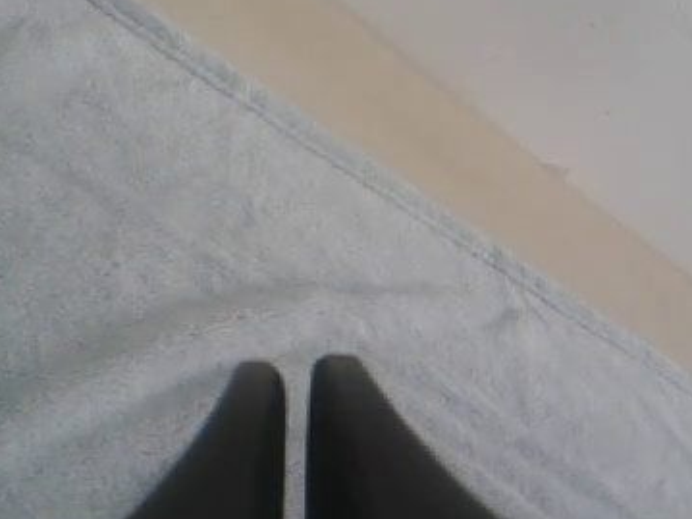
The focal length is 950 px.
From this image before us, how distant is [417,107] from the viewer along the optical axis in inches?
26.41

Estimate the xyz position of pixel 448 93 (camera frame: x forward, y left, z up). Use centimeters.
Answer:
(72.2, -7.8, 12.6)

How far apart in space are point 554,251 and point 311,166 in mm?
230

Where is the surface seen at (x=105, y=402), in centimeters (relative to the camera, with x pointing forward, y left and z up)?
(33.9, 8.6, -5.1)

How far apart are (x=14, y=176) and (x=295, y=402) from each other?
0.961 ft

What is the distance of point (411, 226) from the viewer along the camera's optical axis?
0.56m

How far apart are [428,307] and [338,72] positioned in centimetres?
18.6

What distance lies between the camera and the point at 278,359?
16.23 inches

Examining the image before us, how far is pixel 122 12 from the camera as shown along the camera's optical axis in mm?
484

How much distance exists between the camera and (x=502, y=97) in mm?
728

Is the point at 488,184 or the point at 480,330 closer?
the point at 480,330

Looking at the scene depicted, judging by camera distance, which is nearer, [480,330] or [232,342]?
[232,342]

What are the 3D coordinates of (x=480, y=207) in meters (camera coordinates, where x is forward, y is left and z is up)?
(0.642, -0.091, 0.035)

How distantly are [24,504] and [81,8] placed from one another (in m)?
0.26

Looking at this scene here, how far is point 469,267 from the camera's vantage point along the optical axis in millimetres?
576

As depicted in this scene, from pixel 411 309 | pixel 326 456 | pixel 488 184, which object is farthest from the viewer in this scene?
pixel 488 184

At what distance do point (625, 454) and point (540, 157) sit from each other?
27.4cm

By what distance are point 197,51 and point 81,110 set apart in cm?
11.0

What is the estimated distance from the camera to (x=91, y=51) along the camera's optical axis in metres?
0.45

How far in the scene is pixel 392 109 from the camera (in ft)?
2.10

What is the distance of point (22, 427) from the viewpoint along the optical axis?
31.1 centimetres

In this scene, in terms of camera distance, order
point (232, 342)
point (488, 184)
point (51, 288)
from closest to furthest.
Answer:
point (51, 288), point (232, 342), point (488, 184)

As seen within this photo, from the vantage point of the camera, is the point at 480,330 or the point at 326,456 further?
the point at 480,330
